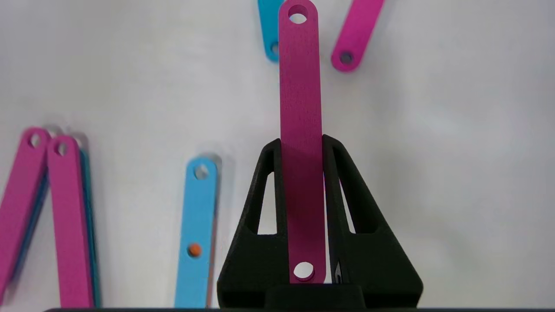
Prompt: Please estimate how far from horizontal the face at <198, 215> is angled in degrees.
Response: Roughly 2 degrees

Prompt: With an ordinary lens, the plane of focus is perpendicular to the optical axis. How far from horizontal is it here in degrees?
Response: Roughly 6 degrees

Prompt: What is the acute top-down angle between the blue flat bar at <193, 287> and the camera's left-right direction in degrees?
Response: Roughly 86 degrees

